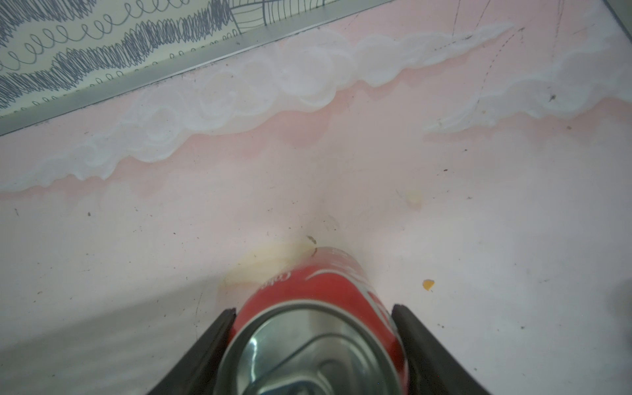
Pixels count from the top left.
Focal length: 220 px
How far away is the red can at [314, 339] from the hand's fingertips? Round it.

About 1 inch from the red can at [314, 339].

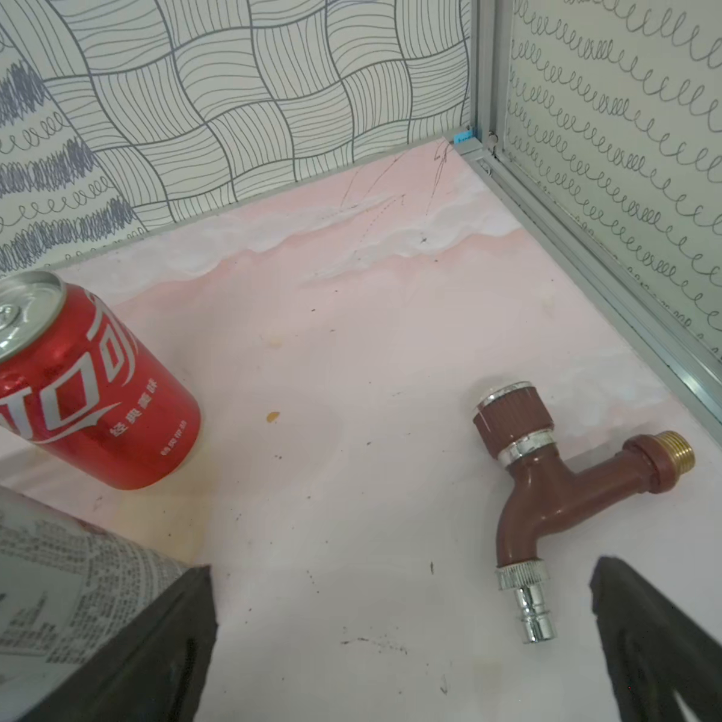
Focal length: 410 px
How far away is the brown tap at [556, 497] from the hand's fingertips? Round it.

About 5 inches from the brown tap at [556, 497].

